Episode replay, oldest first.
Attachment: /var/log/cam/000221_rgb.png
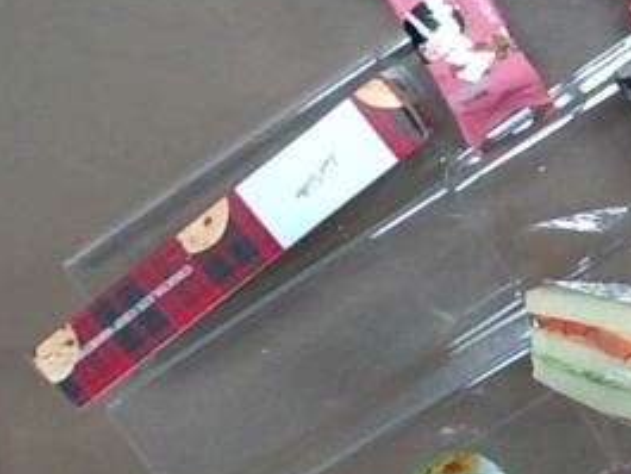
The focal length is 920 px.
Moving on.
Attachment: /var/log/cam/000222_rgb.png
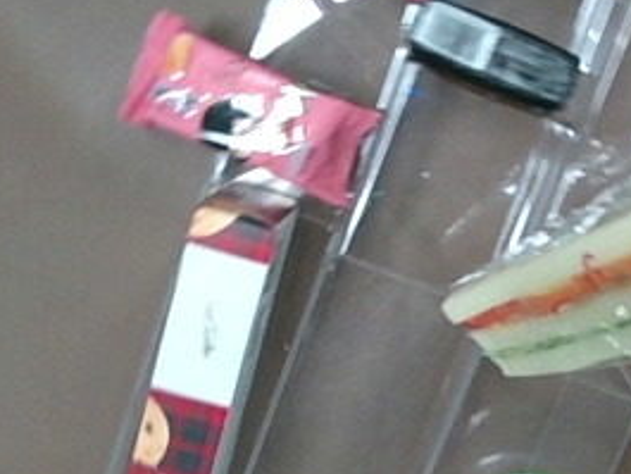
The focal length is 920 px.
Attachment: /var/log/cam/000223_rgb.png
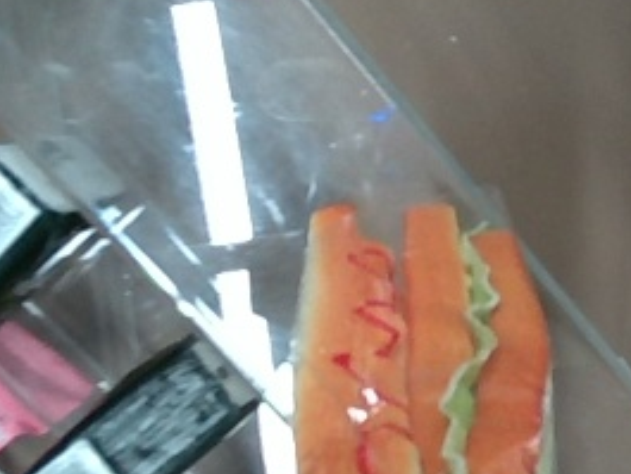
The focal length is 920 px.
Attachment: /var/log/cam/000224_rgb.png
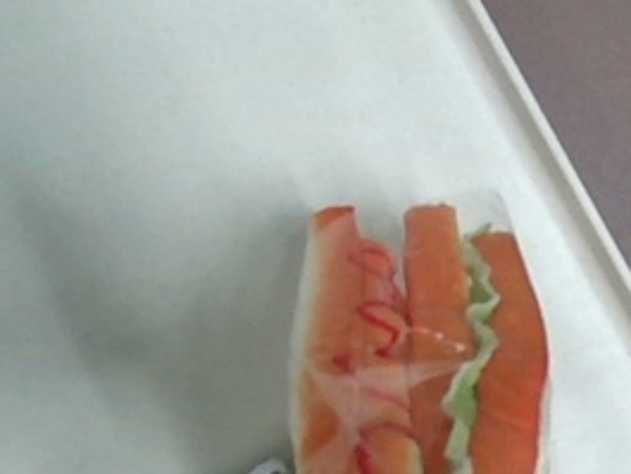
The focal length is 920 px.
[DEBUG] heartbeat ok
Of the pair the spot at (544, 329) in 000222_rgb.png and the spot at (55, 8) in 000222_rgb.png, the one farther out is the spot at (55, 8) in 000222_rgb.png.
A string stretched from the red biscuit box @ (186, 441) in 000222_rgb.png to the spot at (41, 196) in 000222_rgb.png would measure 7.5 inches.
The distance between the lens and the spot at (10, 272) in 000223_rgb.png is 10.0 inches.
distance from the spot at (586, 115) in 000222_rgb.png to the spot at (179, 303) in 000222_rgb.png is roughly 9.8 inches
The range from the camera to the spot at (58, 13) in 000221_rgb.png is 23.3 inches.
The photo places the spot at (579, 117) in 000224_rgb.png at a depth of 10.7 inches.
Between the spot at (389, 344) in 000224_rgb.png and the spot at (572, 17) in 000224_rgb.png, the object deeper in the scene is the spot at (572, 17) in 000224_rgb.png.
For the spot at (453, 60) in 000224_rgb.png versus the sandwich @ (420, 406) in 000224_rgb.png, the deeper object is the spot at (453, 60) in 000224_rgb.png.
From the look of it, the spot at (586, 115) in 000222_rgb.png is 20.2 inches from the camera.
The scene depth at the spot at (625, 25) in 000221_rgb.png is 20.6 inches.
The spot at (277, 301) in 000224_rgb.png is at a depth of 10.5 inches.
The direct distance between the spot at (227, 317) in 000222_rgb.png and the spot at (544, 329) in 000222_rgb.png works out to 6.3 inches.
